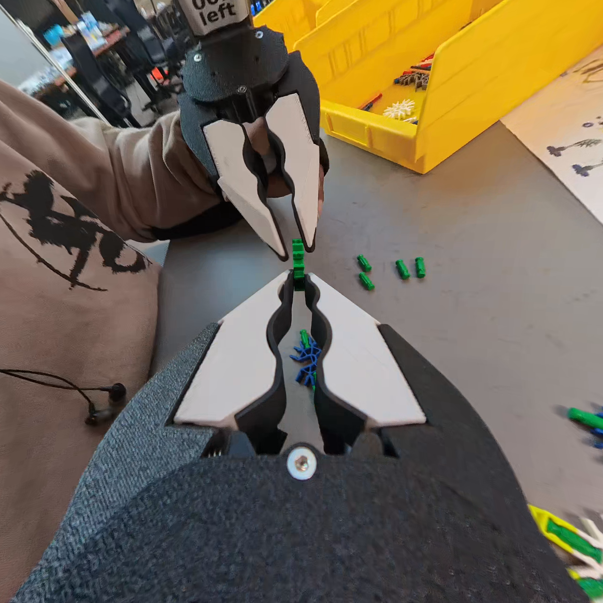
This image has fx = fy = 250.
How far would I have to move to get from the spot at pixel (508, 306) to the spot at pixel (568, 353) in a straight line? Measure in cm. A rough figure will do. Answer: around 4cm
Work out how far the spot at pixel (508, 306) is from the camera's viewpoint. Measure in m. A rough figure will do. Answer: around 0.17m
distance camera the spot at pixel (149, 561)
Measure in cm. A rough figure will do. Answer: around 4cm
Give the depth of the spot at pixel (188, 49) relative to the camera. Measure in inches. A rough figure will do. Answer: around 124in
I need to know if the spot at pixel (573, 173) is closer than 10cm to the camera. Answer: no
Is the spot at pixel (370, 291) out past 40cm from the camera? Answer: no
